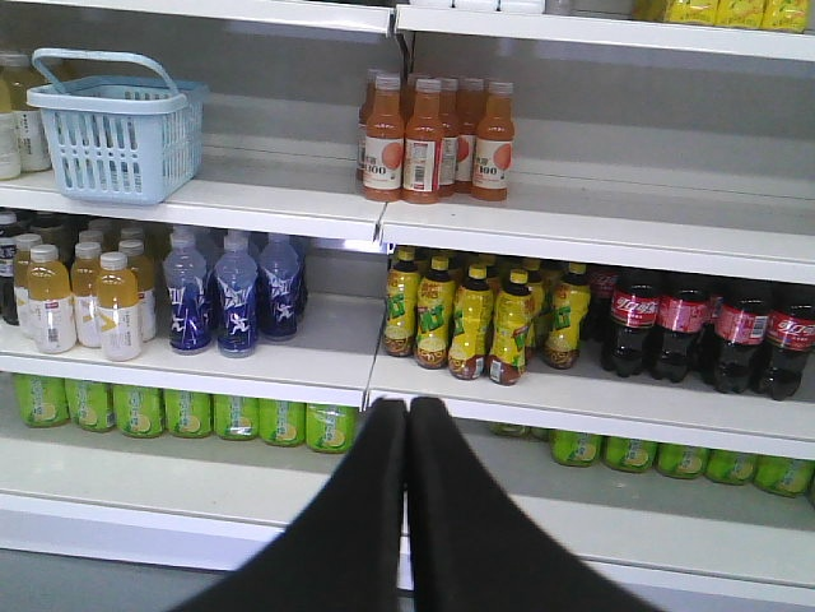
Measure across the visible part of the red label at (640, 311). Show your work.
True size ≈ 6.8 cm
Endpoints: (612, 306), (657, 315)
Apparent size = √((657 − 612)² + (315 − 306)²) = 46 px
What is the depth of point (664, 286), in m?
0.98
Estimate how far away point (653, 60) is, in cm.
103.9
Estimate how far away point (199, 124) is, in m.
0.93
